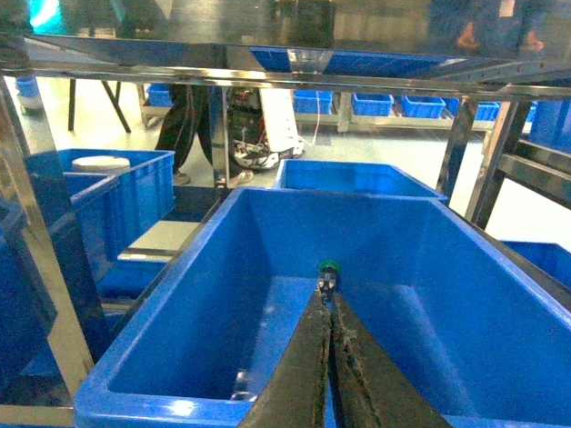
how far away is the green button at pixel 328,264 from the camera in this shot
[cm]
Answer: About 66.8 centimetres.
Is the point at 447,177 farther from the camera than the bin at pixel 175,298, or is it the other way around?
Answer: The point at 447,177.
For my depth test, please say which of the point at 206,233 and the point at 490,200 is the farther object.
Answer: The point at 490,200.
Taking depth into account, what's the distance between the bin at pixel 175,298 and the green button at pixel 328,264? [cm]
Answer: About 39.3 centimetres.
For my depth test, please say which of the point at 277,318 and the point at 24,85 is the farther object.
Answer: The point at 277,318.
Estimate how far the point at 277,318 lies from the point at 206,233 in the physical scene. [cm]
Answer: About 21.7 centimetres.
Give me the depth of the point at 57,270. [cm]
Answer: About 31.0 centimetres.
